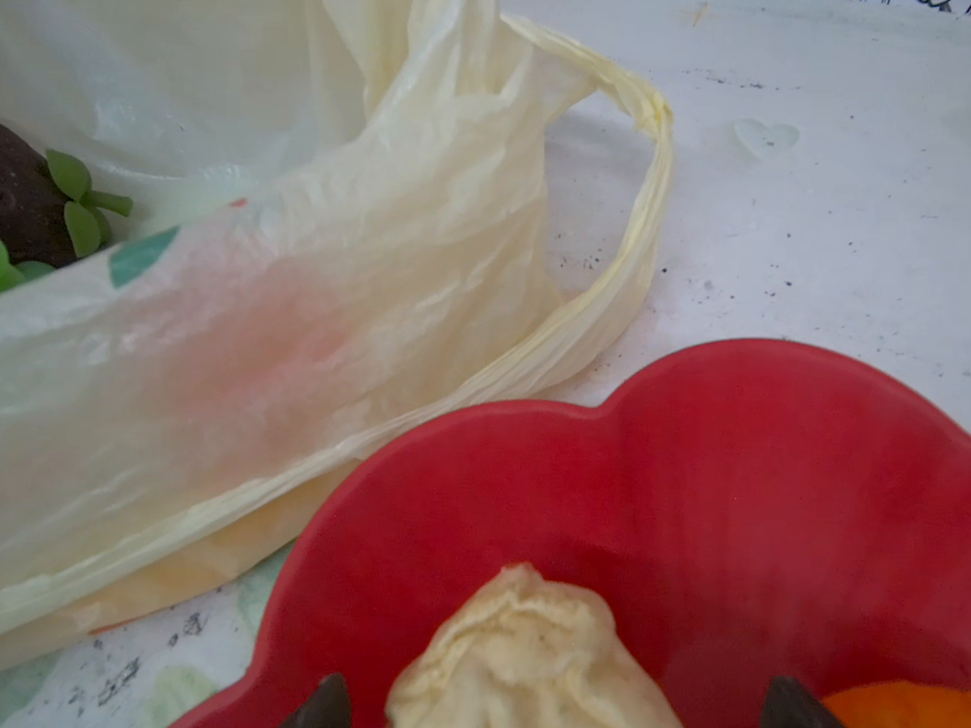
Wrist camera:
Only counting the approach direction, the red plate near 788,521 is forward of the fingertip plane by 4.8 cm.
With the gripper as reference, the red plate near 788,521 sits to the right.
